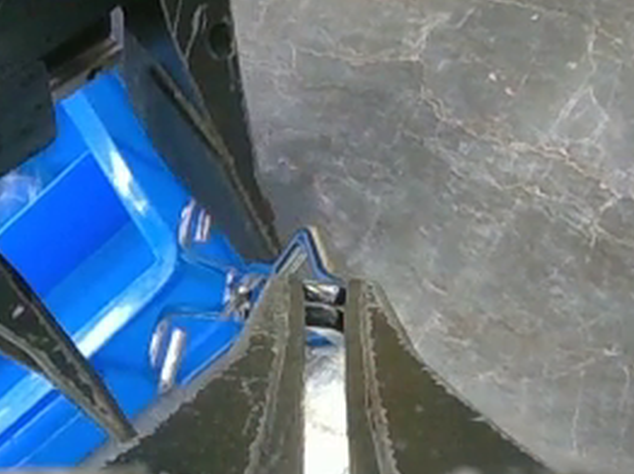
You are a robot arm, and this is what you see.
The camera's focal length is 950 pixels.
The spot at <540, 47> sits 40.7 cm from the camera.
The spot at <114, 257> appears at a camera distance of 46.4 cm.
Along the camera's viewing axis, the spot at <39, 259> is 45.6 cm out.
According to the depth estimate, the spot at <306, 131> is 44.4 cm from the camera.
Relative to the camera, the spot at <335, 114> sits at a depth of 44.0 cm.
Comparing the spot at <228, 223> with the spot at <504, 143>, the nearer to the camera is the spot at <228, 223>.
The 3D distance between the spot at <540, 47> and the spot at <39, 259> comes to 25.3 cm.
